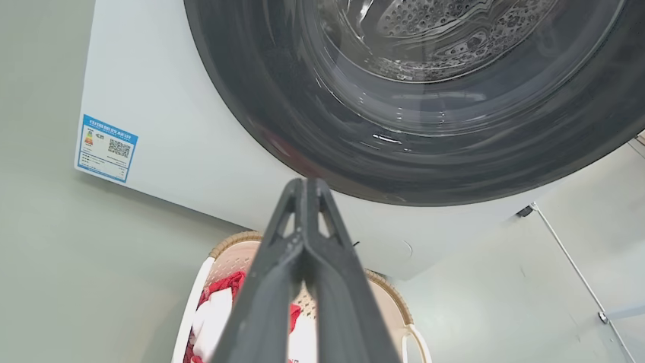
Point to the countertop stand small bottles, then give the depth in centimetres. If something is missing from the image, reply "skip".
skip

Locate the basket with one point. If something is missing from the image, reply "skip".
(x=401, y=323)

